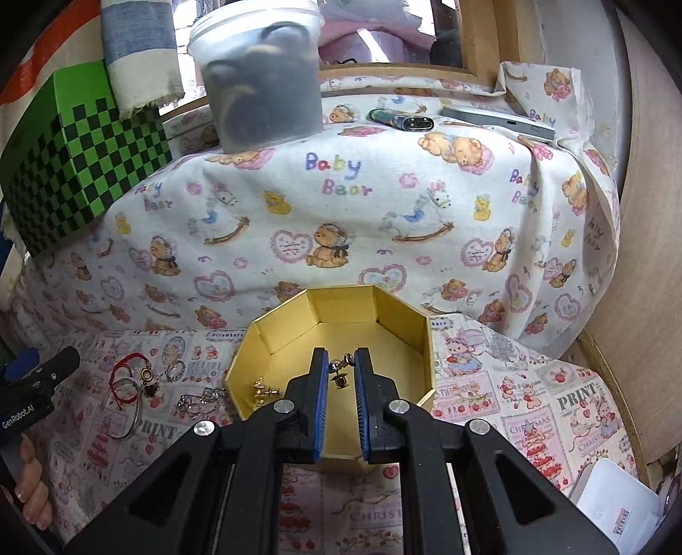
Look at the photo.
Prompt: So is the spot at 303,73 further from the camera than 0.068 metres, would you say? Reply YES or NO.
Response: YES

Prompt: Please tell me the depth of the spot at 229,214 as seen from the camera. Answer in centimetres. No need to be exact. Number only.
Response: 16

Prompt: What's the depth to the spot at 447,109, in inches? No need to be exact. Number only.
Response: 7

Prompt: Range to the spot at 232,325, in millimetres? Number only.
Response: 225

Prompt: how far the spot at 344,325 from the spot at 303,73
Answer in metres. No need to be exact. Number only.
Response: 0.19

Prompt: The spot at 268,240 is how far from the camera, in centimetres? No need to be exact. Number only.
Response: 17

